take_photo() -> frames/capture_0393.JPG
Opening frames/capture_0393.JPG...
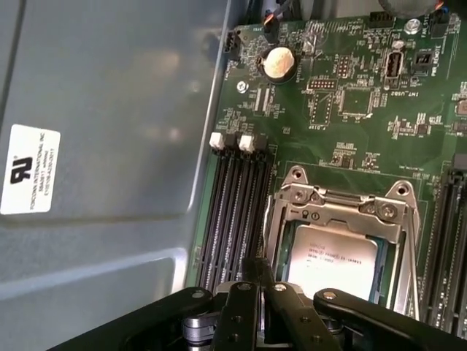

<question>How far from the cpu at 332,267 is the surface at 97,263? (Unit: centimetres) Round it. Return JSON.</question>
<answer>{"estimate_cm": 12}</answer>
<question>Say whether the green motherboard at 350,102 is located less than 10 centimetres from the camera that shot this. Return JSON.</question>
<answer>{"estimate": false}</answer>
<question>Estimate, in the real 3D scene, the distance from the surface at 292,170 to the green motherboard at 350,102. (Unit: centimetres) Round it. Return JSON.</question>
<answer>{"estimate_cm": 5}</answer>
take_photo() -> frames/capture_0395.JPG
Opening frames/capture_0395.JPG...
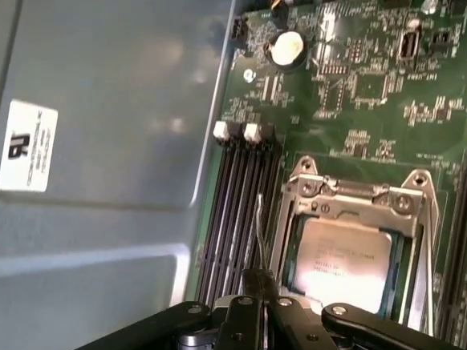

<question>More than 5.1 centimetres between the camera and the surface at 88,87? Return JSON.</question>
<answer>{"estimate": true}</answer>
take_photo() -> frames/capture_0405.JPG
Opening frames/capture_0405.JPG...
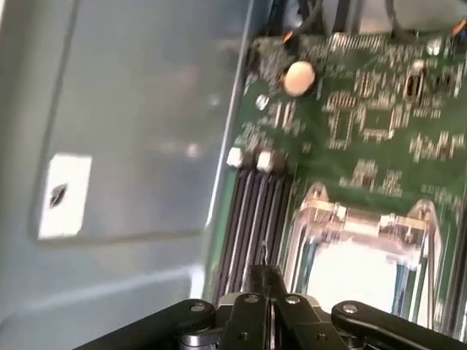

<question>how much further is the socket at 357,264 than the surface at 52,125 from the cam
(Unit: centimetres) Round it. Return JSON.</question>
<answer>{"estimate_cm": 5}</answer>
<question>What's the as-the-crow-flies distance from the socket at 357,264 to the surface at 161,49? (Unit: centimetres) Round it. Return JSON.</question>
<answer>{"estimate_cm": 15}</answer>
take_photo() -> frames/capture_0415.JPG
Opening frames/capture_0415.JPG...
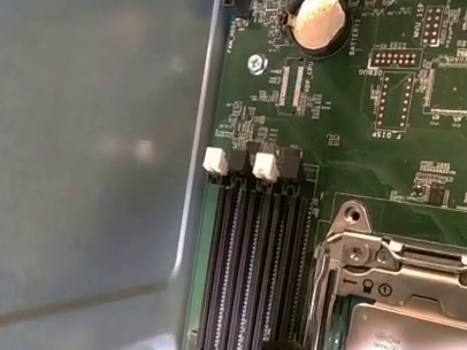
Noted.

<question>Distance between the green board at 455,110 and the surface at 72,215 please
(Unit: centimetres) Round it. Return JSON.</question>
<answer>{"estimate_cm": 12}</answer>
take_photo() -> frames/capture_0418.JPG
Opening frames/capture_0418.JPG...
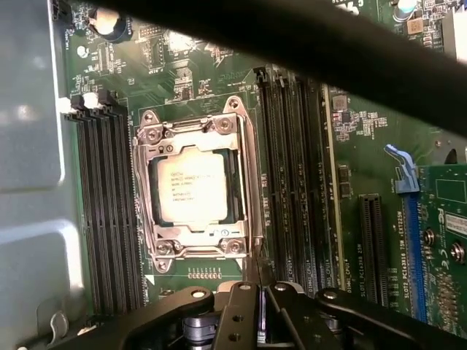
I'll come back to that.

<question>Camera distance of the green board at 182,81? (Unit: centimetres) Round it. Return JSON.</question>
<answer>{"estimate_cm": 17}</answer>
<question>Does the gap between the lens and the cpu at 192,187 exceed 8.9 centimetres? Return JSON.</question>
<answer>{"estimate": true}</answer>
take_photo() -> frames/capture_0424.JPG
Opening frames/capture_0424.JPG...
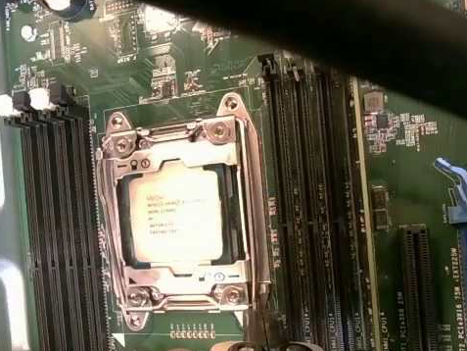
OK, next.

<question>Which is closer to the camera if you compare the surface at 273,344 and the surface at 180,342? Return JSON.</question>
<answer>{"estimate": "surface at 273,344"}</answer>
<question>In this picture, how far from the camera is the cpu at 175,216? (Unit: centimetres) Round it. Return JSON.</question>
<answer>{"estimate_cm": 17}</answer>
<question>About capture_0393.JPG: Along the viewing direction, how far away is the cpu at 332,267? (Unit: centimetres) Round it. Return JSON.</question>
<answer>{"estimate_cm": 15}</answer>
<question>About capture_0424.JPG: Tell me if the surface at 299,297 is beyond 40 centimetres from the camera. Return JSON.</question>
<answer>{"estimate": false}</answer>
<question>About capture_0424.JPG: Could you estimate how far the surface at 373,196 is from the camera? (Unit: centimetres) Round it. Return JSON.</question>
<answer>{"estimate_cm": 15}</answer>
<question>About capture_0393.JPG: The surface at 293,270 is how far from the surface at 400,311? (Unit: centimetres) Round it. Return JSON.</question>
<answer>{"estimate_cm": 6}</answer>
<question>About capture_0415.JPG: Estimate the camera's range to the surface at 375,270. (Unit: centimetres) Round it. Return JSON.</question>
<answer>{"estimate_cm": 14}</answer>
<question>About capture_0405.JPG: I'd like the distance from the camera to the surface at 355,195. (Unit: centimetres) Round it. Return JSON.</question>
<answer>{"estimate_cm": 18}</answer>
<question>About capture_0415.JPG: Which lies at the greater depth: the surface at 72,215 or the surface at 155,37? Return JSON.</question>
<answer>{"estimate": "surface at 155,37"}</answer>
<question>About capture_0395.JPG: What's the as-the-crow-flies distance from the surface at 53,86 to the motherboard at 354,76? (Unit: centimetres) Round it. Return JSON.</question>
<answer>{"estimate_cm": 14}</answer>
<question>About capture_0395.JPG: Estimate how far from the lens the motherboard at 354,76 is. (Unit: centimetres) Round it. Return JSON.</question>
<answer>{"estimate_cm": 17}</answer>
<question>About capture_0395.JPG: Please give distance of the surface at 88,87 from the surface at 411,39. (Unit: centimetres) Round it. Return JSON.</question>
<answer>{"estimate_cm": 14}</answer>
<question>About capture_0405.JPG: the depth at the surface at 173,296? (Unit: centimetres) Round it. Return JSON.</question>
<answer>{"estimate_cm": 20}</answer>
